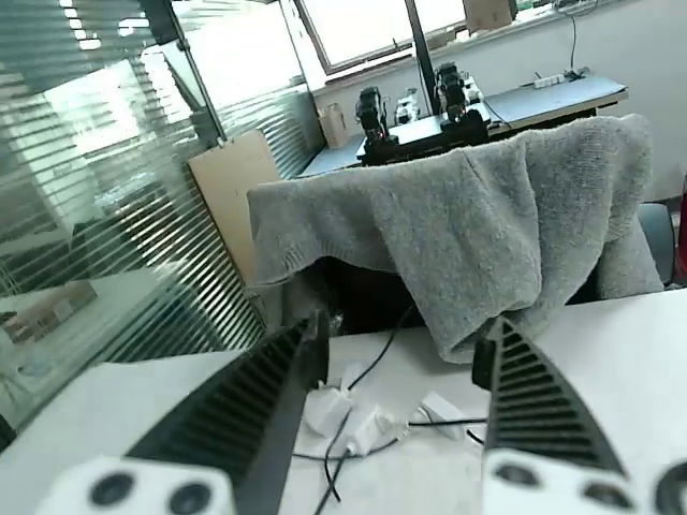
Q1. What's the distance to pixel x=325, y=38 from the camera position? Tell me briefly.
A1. Seen from the camera, pixel x=325, y=38 lies at a depth of 196 cm.

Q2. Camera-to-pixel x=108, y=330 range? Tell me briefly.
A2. Looking through the camera, pixel x=108, y=330 is about 87 cm away.

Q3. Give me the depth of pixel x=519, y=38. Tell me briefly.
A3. Along the camera's viewing axis, pixel x=519, y=38 is 178 cm out.

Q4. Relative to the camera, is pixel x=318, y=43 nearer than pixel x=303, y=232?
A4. No

